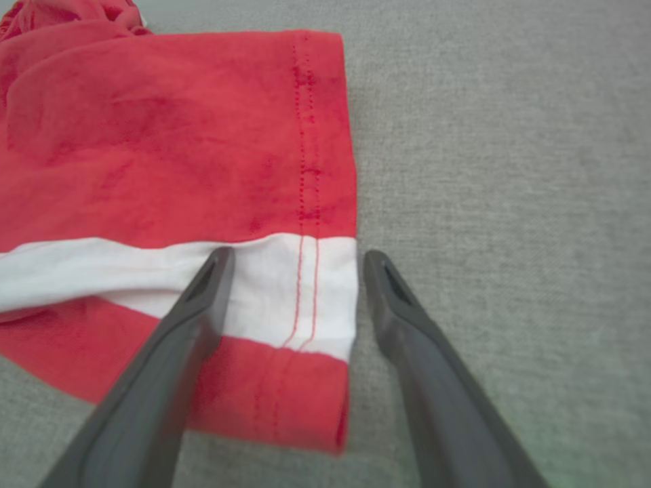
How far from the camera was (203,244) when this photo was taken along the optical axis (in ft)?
0.342

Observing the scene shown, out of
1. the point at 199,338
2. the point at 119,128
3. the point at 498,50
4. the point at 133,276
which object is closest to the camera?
the point at 199,338

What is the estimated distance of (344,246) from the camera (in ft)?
0.321

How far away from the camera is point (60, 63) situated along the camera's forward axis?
4.74 inches

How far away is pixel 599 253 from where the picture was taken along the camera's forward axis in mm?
92

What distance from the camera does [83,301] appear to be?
0.331 ft

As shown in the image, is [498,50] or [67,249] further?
[498,50]

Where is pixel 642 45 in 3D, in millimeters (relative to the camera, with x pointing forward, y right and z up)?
(141, 134, 84)

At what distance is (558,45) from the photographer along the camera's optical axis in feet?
0.482

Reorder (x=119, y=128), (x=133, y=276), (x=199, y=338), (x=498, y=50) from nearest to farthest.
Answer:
(x=199, y=338) → (x=133, y=276) → (x=119, y=128) → (x=498, y=50)

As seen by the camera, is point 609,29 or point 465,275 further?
point 609,29

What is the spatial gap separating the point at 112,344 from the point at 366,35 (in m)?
0.183

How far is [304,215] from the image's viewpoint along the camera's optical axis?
10.4cm

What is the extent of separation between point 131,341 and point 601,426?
0.119 m

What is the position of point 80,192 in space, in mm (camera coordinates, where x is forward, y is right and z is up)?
(113, -89, 19)

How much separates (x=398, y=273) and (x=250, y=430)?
0.055 m

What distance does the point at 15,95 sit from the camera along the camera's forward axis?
128 mm

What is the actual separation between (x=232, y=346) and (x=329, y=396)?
0.030 meters

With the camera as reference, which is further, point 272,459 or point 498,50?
point 498,50

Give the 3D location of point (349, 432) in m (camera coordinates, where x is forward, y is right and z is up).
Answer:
(0.079, 0.006, -0.045)

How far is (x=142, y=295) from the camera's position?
3.91 inches

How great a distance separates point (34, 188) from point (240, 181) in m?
0.080

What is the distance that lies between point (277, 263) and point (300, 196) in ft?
0.079
